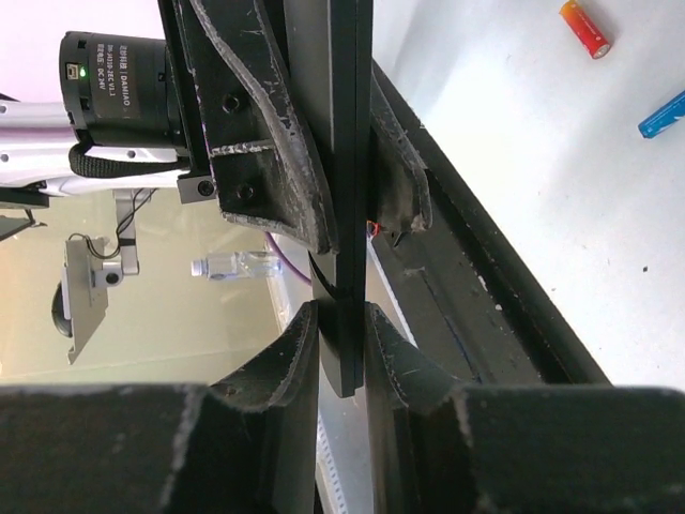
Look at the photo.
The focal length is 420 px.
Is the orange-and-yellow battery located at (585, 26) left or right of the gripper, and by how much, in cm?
Just about 14.3 cm right.
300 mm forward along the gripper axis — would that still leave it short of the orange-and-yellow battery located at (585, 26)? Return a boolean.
False
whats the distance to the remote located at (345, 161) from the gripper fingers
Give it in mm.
The gap is 67 mm.
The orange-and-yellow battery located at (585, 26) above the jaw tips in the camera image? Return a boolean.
True.
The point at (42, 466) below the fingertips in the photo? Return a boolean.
True.
